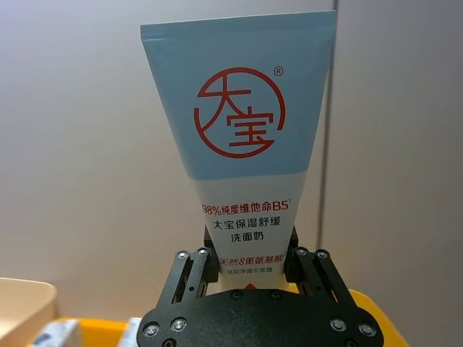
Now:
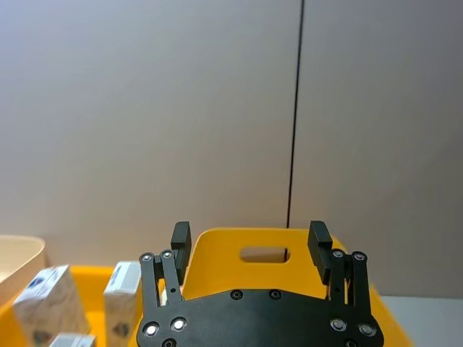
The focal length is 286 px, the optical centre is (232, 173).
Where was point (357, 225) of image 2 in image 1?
[393, 283]
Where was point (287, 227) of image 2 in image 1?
hidden
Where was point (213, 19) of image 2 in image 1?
hidden
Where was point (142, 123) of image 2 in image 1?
[166, 168]
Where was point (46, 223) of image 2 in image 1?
[60, 268]
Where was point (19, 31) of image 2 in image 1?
[57, 80]
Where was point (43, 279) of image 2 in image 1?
[49, 335]
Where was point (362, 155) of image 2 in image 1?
[395, 206]
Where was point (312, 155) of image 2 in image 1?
[341, 205]
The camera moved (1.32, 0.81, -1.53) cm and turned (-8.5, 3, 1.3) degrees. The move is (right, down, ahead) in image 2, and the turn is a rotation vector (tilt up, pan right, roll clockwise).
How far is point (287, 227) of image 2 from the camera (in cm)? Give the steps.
Match in image 1: hidden, so can't triangulate
Estimated depth ≈ 44.8 cm
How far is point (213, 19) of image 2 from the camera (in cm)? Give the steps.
Match in image 1: hidden, so can't triangulate
Estimated depth ≈ 37.4 cm
